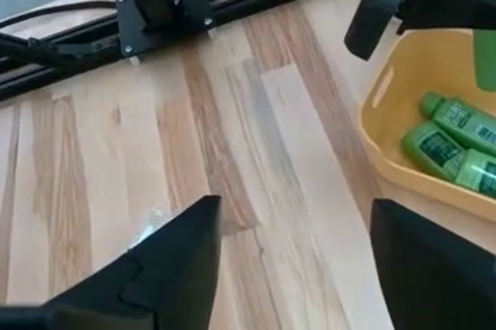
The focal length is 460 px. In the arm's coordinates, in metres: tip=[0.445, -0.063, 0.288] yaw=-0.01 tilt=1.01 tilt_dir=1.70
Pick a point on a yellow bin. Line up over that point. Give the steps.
Yellow bin: pixel (464, 204)
Going straight down, the gripper lands: below the image
Error right in the image ≈ 0.111 m
Error up in the image ≈ 0.133 m
Image right, in the arm's axes = (cos(yaw), sin(yaw)) = (cos(-0.01), sin(-0.01)) = (1.000, -0.010)
Image up, in the arm's axes = (-sin(yaw), cos(yaw)) = (0.010, 1.000)
Move = error right · image right + error up · image up = 0.111 · (1.000, -0.010) + 0.133 · (0.010, 1.000) = (0.112, 0.132) m
Goal = tip + move = (0.445, -0.063) + (0.112, 0.132) = (0.557, 0.069) m
Length of the move = √(0.112² + 0.132²) = 0.173 m
Lined up already (within 0.02 m)? 0.173 ≥ 0.02, so no
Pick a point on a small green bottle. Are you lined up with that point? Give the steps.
Small green bottle: pixel (493, 56)
Going straight down, the gripper lands: below the image
Error right in the image ≈ 0.137 m
Error up in the image ≈ 0.206 m
Image right, in the arm's axes = (cos(yaw), sin(yaw)) = (cos(-0.01), sin(-0.01)) = (1.000, -0.010)
Image up, in the arm's axes = (-sin(yaw), cos(yaw)) = (0.010, 1.000)
Move = error right · image right + error up · image up = 0.137 · (1.000, -0.010) + 0.206 · (0.010, 1.000) = (0.139, 0.205) m
Goal = tip + move = (0.445, -0.063) + (0.139, 0.205) = (0.584, 0.142) m
Length of the move = √(0.139² + 0.205²) = 0.248 m
Lined up (within 0.02 m)? 0.248 ≥ 0.02, so no
